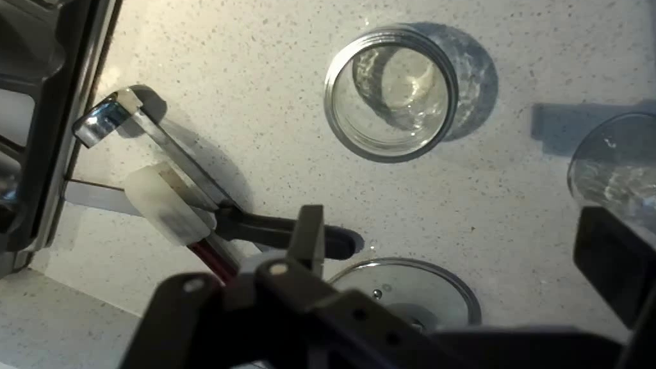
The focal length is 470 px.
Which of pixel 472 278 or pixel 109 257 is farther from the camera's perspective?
pixel 109 257

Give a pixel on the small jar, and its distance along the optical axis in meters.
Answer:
(391, 93), 0.369 meters

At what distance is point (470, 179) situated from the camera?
404 millimetres

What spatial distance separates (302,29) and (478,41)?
13.2cm

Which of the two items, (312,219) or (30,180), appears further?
(30,180)

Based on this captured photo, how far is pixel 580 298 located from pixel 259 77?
0.377 m

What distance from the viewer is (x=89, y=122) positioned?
365 millimetres

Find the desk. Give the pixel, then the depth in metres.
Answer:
[234, 23], 0.359 metres

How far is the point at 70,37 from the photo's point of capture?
35.0 cm

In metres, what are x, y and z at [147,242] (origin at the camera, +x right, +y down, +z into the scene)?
(-0.185, 0.059, 0.500)

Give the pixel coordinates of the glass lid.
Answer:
(407,282)

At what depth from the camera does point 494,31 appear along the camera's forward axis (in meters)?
0.333

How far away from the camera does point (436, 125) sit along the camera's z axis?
31.6 cm

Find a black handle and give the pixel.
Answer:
[291,237]

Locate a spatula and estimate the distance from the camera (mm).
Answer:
(166, 205), 442 mm

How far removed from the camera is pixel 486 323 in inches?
19.59

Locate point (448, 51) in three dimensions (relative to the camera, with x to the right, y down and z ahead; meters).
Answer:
(0.091, -0.100, 0.346)

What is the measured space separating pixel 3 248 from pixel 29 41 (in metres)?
0.194

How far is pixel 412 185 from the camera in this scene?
416 millimetres

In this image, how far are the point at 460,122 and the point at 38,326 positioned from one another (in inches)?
18.45

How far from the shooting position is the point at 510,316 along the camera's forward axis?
0.488m

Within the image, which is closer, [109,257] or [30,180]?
[30,180]
